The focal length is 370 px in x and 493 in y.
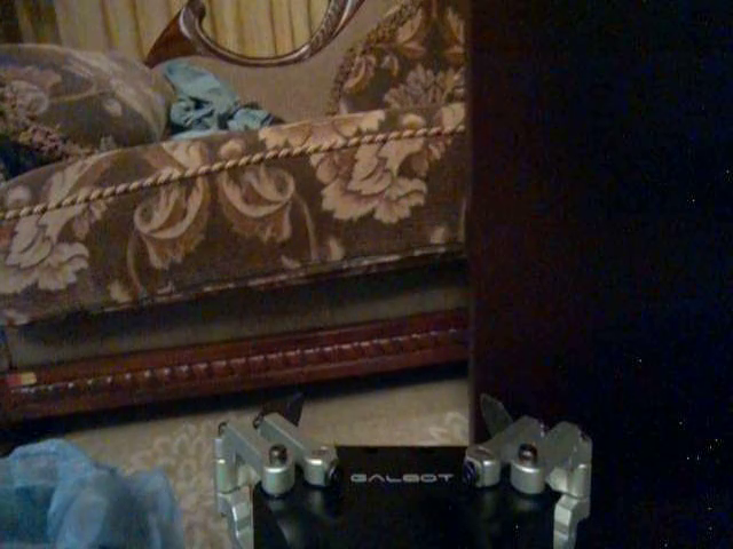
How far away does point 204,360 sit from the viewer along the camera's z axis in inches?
31.05

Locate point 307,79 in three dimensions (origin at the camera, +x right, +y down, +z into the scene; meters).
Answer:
(-0.257, -0.625, 1.527)

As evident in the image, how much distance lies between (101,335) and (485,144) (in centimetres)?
80.8

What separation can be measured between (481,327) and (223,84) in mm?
1385

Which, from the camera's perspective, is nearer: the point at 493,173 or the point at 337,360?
the point at 493,173

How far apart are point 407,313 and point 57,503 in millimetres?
610

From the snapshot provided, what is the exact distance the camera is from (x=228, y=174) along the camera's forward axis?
65.0 centimetres

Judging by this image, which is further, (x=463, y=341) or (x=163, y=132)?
(x=163, y=132)

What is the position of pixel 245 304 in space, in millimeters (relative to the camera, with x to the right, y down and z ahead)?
(-259, 36, 773)

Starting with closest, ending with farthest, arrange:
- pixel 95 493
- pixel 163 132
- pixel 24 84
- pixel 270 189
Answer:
1. pixel 95 493
2. pixel 270 189
3. pixel 24 84
4. pixel 163 132

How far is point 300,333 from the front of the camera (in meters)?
0.80

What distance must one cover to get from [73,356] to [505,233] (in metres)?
0.88

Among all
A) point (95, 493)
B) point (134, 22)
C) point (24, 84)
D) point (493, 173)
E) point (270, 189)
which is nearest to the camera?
point (95, 493)

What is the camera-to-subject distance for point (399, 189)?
66.0 centimetres

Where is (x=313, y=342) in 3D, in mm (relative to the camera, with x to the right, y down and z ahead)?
(-121, 97, 792)

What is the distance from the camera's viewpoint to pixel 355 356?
31.27 inches

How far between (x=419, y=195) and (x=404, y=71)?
28.15 inches

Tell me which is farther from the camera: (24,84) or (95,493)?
(24,84)

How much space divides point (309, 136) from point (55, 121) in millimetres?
543

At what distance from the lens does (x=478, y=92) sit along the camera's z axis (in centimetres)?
37.0

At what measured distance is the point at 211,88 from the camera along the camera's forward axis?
1.41m

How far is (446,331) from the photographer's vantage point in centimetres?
80.1

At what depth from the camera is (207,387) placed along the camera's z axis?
2.615 feet
